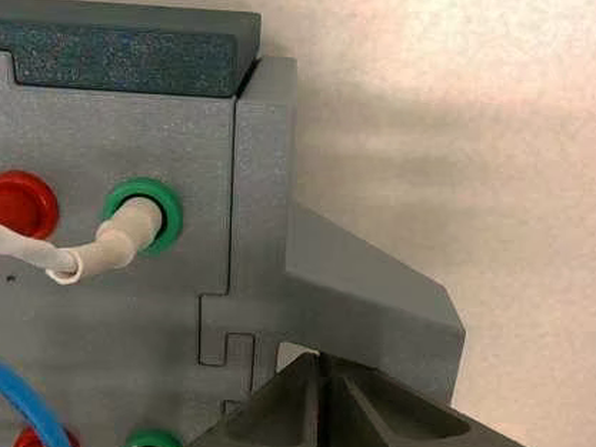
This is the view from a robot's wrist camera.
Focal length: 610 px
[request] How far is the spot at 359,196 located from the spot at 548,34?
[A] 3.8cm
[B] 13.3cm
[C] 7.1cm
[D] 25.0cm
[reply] [C]
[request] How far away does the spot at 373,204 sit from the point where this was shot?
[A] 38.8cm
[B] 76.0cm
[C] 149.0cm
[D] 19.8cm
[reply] [D]
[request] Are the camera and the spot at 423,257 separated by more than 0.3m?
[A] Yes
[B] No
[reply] [B]
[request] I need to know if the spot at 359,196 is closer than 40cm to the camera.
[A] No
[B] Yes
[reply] [B]
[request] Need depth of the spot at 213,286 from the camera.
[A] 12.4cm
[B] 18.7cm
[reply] [A]
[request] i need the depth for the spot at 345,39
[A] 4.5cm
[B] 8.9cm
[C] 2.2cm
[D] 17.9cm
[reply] [D]
